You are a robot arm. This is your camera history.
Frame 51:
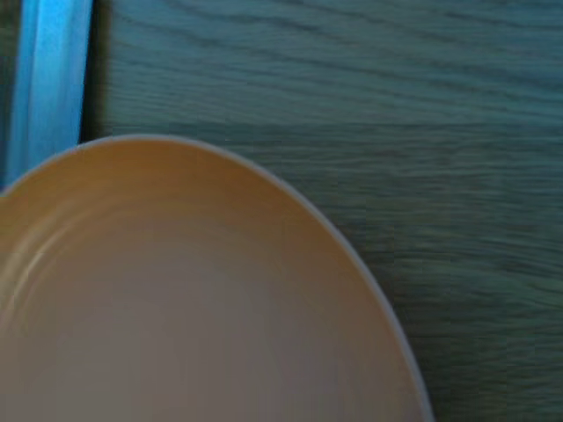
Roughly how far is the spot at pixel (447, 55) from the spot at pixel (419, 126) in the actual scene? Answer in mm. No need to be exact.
About 27 millimeters.

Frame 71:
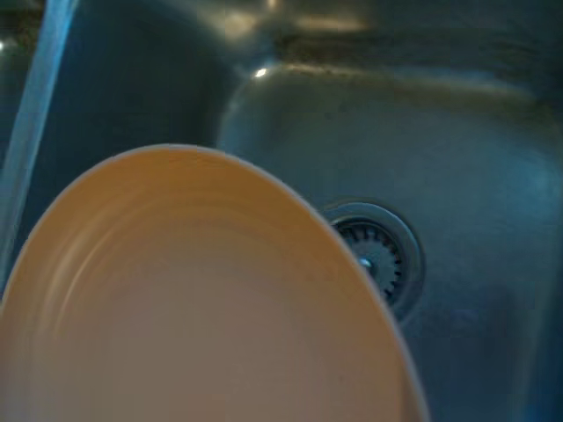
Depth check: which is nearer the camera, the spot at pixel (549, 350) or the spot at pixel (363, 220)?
It looks like the spot at pixel (549, 350) is nearer.

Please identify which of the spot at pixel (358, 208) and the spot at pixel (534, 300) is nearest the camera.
That would be the spot at pixel (534, 300).

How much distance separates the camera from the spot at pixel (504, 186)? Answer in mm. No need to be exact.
The depth is 424 millimeters.

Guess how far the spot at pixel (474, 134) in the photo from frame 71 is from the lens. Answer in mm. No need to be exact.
Its depth is about 440 millimeters.

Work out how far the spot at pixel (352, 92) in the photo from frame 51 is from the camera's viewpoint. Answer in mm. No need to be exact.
The spot at pixel (352, 92) in the photo from frame 51 sits about 197 millimeters away.

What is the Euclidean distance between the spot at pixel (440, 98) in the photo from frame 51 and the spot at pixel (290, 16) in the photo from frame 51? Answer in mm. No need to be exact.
Roughly 66 millimeters in a straight line.

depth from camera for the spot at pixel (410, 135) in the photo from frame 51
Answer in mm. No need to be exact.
Roughly 191 millimeters.

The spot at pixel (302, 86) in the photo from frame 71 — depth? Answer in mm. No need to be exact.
I'd say 517 millimeters.

